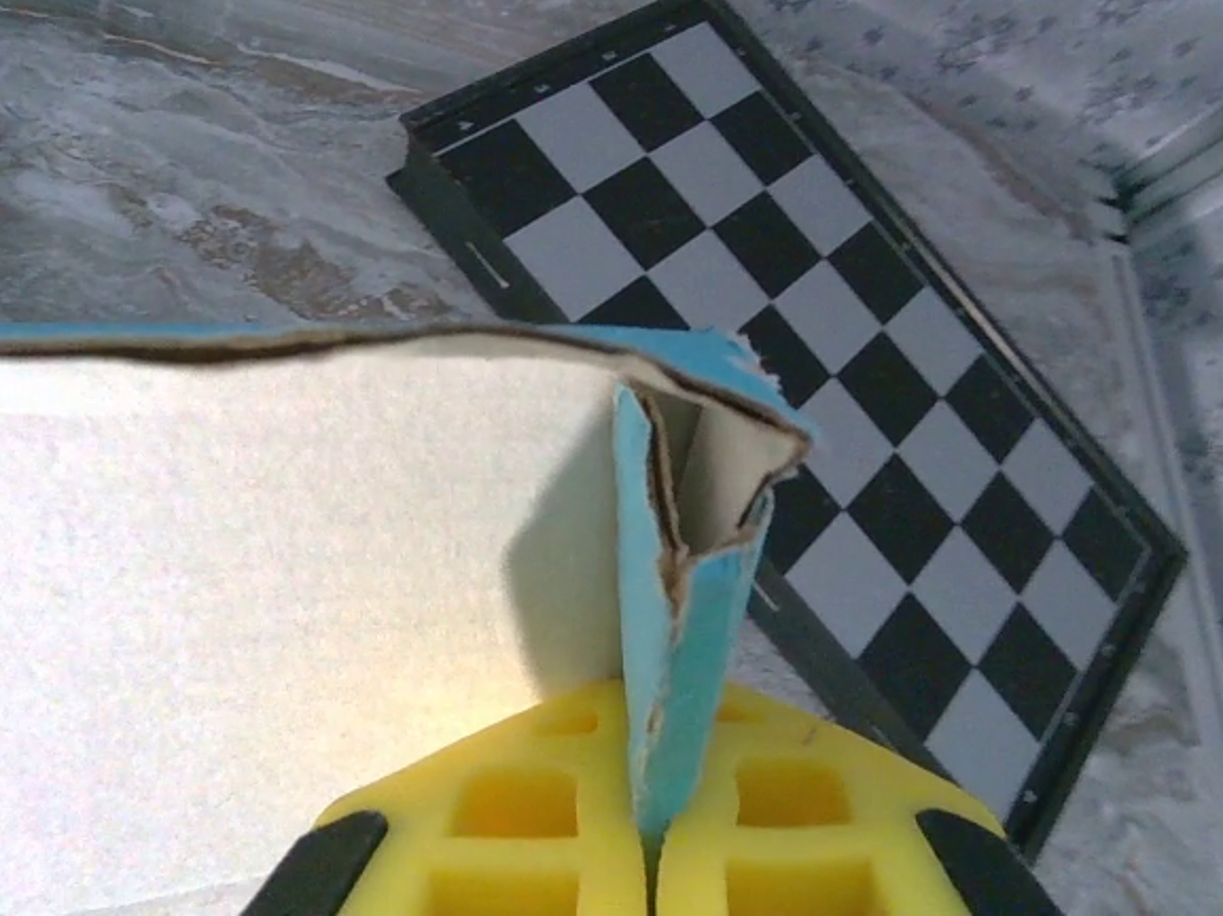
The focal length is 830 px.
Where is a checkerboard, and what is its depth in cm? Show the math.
Position in the image: (965, 582)
Edge pixels: (532, 63), (1095, 731)
Apparent span = √((1095 - 532)² + (731 - 63)²) = 874 px
Real span ≈ 35.2 cm
Distance = focal length · real span / apparent span = 830 · 35.2 / 874 = 33.4 cm
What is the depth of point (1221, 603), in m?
0.498
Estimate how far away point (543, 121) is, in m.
0.327
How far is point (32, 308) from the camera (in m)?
0.269
